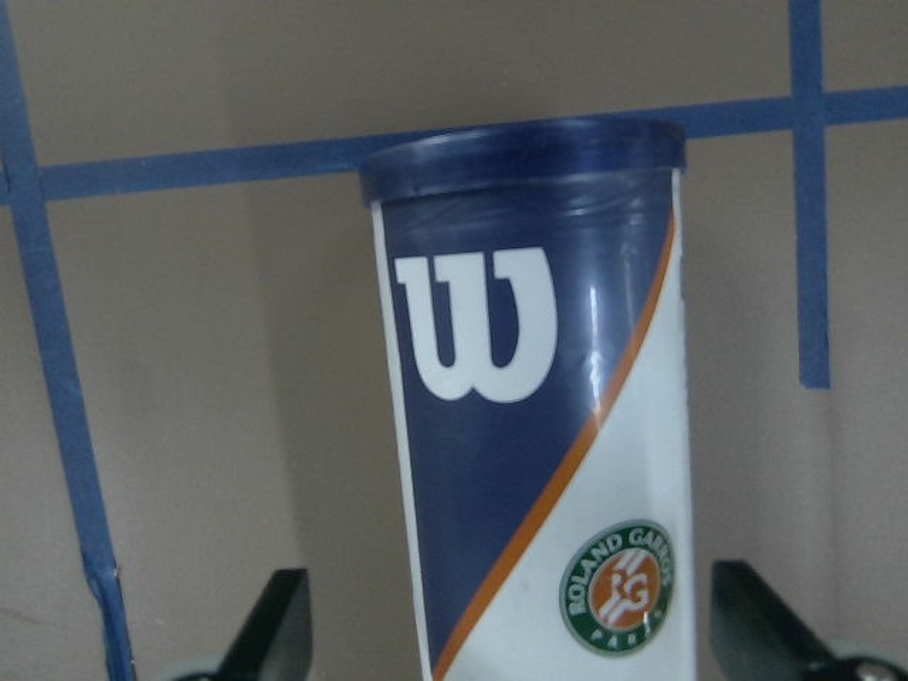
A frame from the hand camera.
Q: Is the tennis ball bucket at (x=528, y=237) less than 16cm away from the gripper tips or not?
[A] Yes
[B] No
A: A
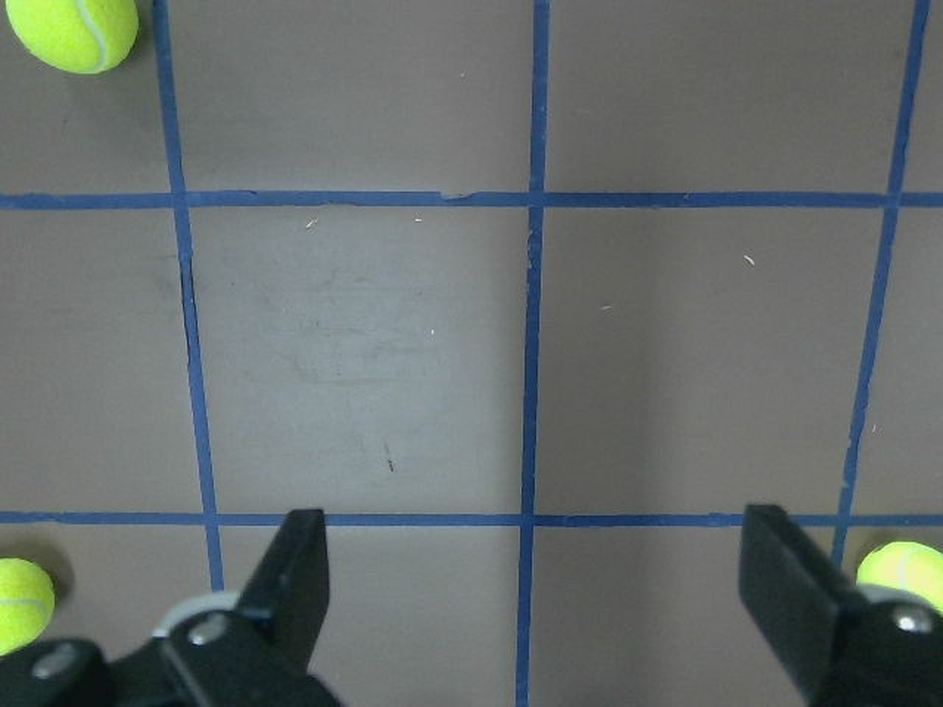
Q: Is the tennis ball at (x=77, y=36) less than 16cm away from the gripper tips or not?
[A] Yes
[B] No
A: B
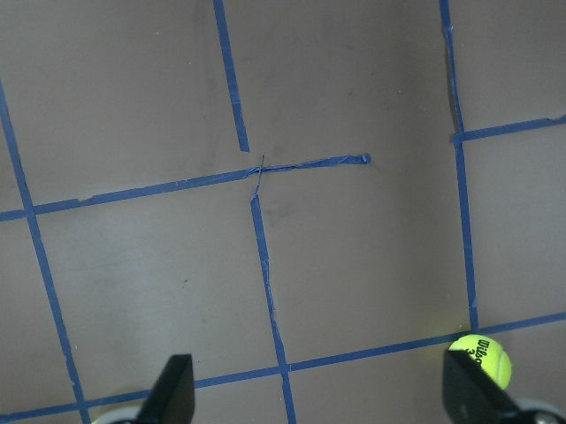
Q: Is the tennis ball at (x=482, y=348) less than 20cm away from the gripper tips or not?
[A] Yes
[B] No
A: B
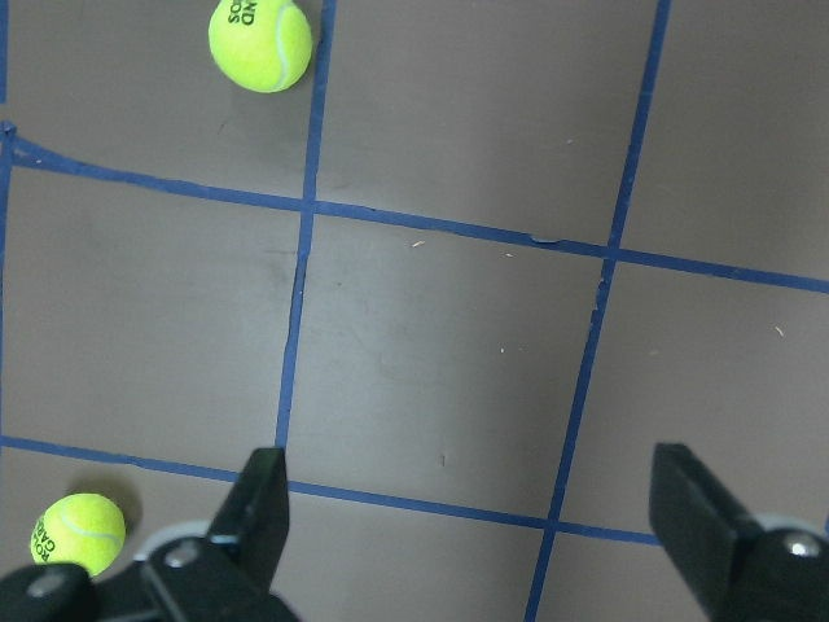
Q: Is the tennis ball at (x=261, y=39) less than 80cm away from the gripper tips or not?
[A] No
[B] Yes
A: B
